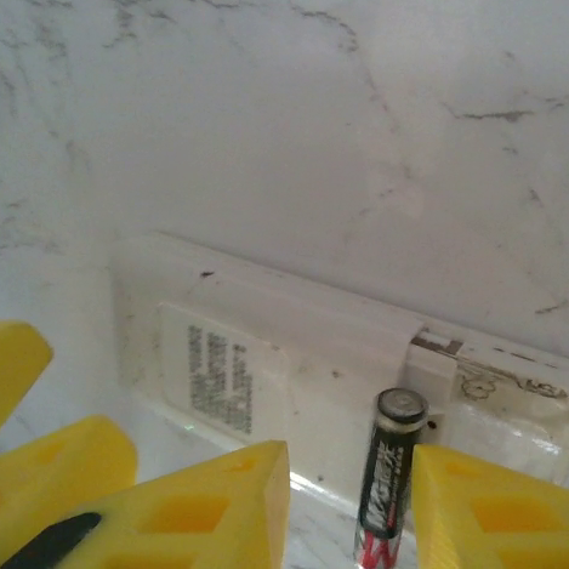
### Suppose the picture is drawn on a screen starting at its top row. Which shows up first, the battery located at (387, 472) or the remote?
the remote

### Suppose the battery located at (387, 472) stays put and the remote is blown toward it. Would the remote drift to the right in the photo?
yes

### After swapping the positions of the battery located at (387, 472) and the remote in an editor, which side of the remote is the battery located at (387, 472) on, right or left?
left

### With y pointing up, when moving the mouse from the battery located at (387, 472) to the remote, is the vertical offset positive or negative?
positive

